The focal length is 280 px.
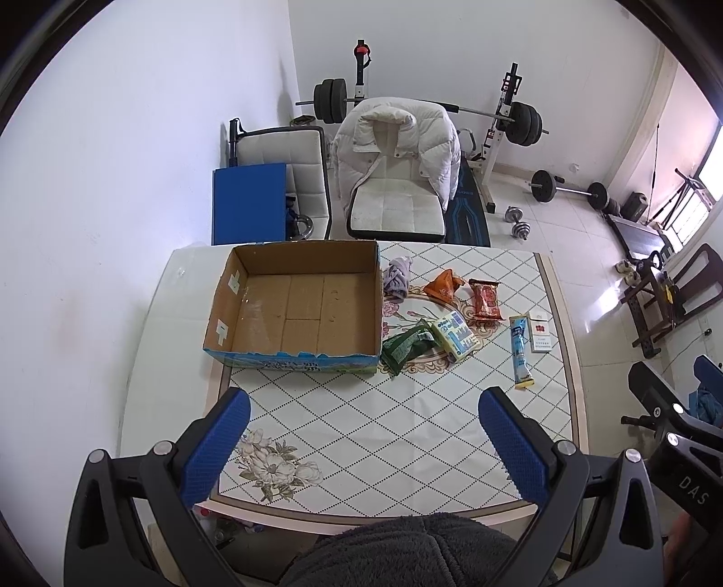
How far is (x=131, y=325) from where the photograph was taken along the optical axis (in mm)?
556

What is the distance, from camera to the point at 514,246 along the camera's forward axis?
64.20 inches

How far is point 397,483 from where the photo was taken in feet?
1.43

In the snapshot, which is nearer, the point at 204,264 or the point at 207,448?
the point at 207,448

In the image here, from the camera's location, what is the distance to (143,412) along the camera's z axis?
0.48 meters

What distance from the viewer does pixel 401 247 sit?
2.280ft

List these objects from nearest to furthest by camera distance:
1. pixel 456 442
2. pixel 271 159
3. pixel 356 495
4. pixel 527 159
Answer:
pixel 356 495
pixel 456 442
pixel 271 159
pixel 527 159

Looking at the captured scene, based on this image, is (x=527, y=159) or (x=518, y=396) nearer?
(x=518, y=396)

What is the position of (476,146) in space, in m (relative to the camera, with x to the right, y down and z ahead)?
(0.907, -1.279, 1.815)

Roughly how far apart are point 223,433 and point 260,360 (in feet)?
1.33

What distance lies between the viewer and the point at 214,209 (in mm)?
911

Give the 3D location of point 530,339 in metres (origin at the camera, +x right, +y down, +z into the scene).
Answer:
(0.397, 0.077, 0.570)

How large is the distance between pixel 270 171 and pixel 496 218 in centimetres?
155.4

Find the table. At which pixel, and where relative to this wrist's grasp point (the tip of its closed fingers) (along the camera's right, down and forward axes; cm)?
(362, 434), offset (-0.2, 20.5, 35.4)

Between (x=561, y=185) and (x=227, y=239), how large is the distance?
9.240ft

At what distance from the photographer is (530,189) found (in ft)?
6.47

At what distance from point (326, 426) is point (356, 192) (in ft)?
3.51

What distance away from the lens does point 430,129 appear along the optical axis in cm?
102.6
